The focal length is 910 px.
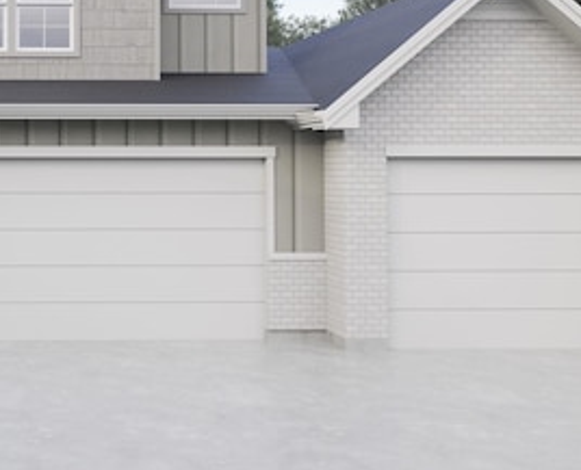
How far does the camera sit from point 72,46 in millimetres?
12833

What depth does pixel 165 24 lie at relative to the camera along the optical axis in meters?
13.8

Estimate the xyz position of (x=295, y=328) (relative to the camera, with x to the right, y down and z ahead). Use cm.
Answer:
(4, 126, 1271)

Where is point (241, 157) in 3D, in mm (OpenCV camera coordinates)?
(-678, -1071, 12483)

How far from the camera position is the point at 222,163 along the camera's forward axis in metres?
12.5

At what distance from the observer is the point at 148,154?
39.9ft

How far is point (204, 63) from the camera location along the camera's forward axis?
14.0 meters

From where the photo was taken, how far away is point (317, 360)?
36.8 feet

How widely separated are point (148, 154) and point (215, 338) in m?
2.66

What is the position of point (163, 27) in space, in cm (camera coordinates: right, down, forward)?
(-196, -323, 1381)

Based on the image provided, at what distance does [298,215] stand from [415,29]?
2.91 meters

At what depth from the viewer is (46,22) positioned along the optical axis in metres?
12.7

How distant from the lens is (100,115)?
11540 millimetres

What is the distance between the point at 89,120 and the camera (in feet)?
39.1
